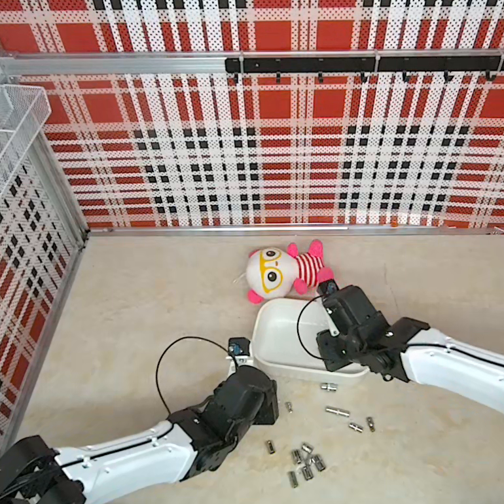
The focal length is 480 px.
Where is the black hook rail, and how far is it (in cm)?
(278, 65), 89.6 cm
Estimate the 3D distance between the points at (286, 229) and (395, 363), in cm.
73.1
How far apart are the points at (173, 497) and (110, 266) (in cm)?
58.8
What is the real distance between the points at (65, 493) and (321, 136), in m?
0.874
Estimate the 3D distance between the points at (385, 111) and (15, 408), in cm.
99.2
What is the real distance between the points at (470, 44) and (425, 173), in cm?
32.5
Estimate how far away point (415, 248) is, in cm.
119.0
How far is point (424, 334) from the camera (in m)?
0.639
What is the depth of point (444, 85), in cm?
98.7
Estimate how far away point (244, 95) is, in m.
0.996
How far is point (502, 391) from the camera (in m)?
0.514
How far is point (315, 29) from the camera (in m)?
0.886
